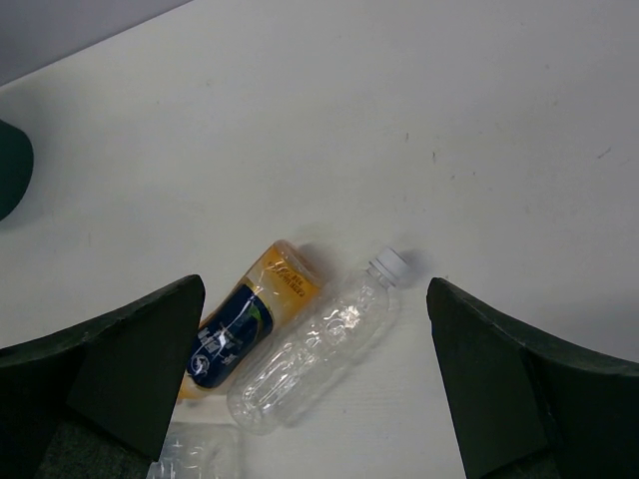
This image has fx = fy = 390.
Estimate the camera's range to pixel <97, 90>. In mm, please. 567 mm or so.
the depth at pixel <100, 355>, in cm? It's roughly 8.5 cm from the lens.
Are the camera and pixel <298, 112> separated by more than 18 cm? yes
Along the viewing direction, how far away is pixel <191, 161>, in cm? It's roughly 48.4 cm from the lens.
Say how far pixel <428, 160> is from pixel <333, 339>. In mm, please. About 196 mm, straight-line.
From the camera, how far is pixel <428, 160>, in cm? 38.7 cm.
